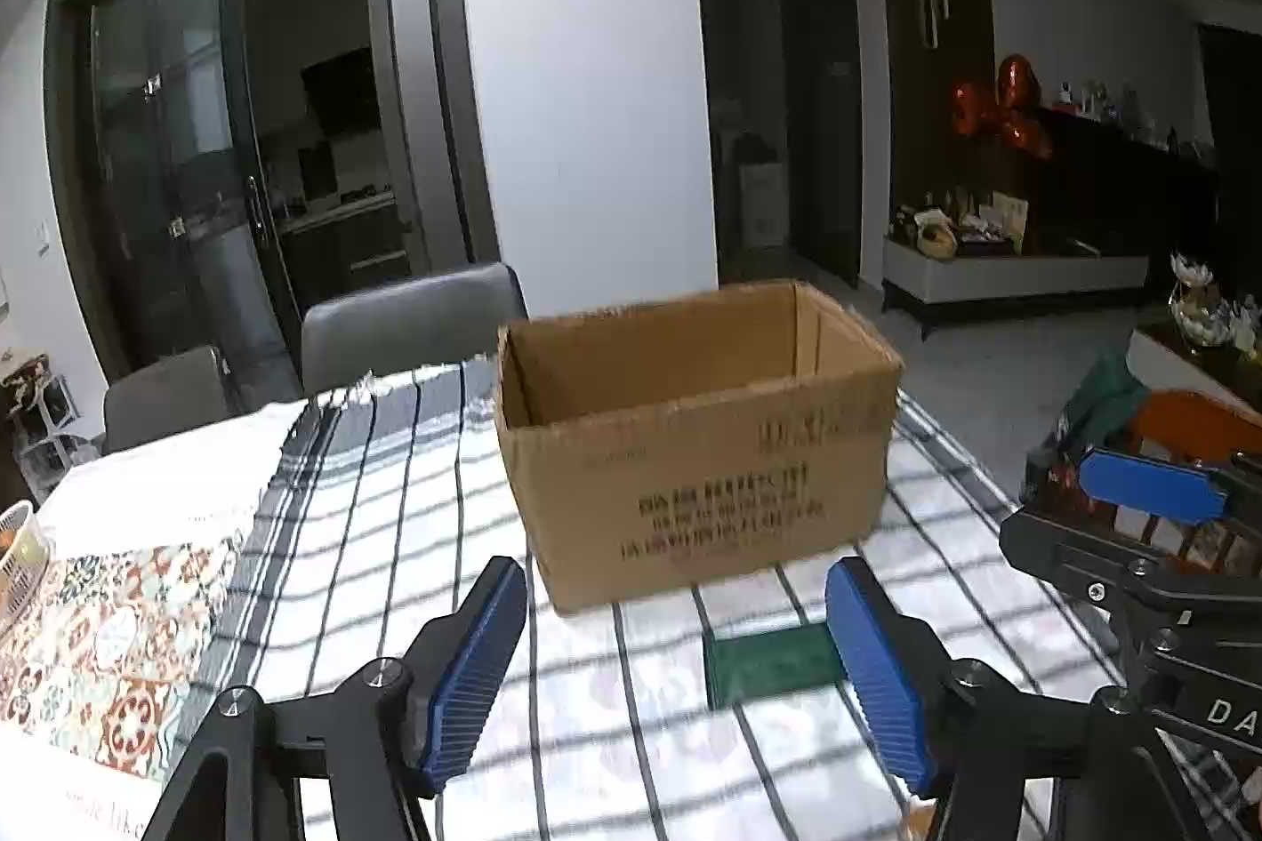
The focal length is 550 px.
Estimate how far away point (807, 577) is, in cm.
36.0
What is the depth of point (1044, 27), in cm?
182.6
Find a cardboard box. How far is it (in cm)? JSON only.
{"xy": [704, 436], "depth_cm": 28.8}
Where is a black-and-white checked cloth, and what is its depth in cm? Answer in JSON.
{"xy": [620, 825], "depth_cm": 22.6}
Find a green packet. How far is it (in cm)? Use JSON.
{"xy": [763, 665], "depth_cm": 29.6}
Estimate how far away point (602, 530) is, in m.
0.309
